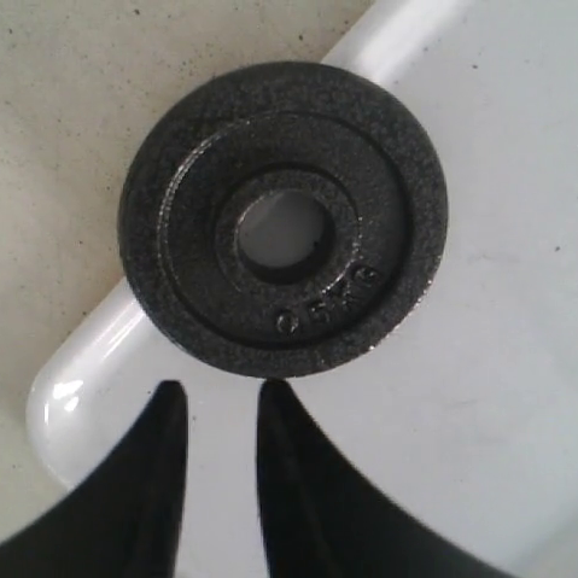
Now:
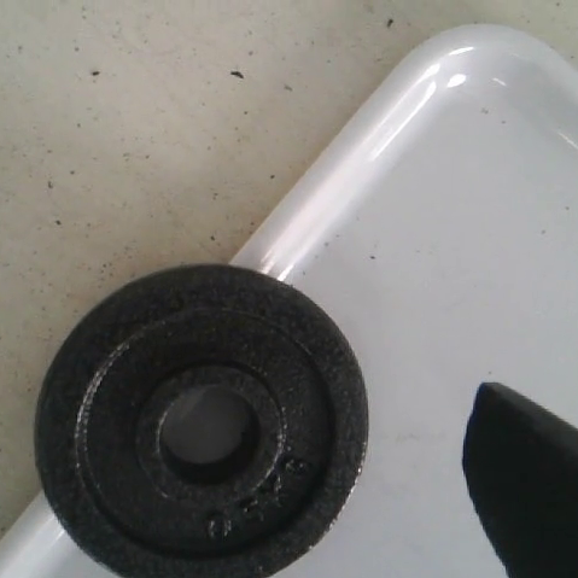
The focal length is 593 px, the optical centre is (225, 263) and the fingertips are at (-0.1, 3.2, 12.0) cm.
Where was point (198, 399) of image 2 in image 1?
[274, 206]
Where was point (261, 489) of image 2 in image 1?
[329, 292]
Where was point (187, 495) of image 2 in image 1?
[260, 291]
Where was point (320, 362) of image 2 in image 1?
[406, 173]
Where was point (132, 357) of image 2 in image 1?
[213, 157]
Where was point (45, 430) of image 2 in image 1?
[129, 220]
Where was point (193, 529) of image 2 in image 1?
[263, 323]
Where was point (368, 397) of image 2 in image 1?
[449, 213]
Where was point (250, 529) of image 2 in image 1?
[316, 327]
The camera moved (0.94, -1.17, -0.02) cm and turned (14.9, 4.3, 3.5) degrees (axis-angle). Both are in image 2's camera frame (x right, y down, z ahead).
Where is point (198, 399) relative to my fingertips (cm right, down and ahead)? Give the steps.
Match in image 1: (274, 206)
Lens distortion: small
Corrected for the turn = (274, 206) rotated by (-14.9, -4.3, -3.5) degrees = (231, 360)
Shift in y = 360 - 399 = -39 px
Pixels from centre = 360 - 263 = 97 px
Depth = (focal length * move down - pixels from centre * move ahead) / shift = (593 * (-1.17) - 97 * (-0.02)) / (-39) = (-693.81 - (-1.94)) / (-39) = -691.87 / (-39) = 17.7 cm
Right of the camera = (x - centre x) * depth / focal length = (198 - 225) * 17.7 / 593 = -0.8 cm
Down from the camera = (y - centre y) * depth / focal length = (399 - 263) * 17.7 / 593 = 4.1 cm
From the fingertips = (right, down, depth) - fingertips = (-0.8, 4.1, 17.7) - (-0.1, 3.2, 12.0) = (-0.7, 0.9, 5.7) cm
Between the fingers? no
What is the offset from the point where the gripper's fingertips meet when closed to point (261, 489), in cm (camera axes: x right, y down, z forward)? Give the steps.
Match in image 1: (329, 292)
Lens distortion: small
Corrected for the turn = (329, 292) rotated by (-14.9, -4.3, -3.5) degrees = (294, 446)
Shift in y = 446 - 489 = -43 px
Pixels from centre = 446 - 263 = 183 px
Depth = (focal length * move down - pixels from centre * move ahead) / shift = (593 * (-1.17) - 183 * (-0.02)) / (-43) = (-693.81 - (-3.66)) / (-43) = -690.15 / (-43) = 16.1 cm
Right of the camera = (x - centre x) * depth / focal length = (261 - 225) * 16.1 / 593 = 1.0 cm
Down from the camera = (y - centre y) * depth / focal length = (489 - 263) * 16.1 / 593 = 6.1 cm
From the fingertips = (right, down, depth) - fingertips = (1.0, 6.1, 16.1) - (-0.1, 3.2, 12.0) = (1.1, 2.9, 4.1) cm
Between the fingers? no
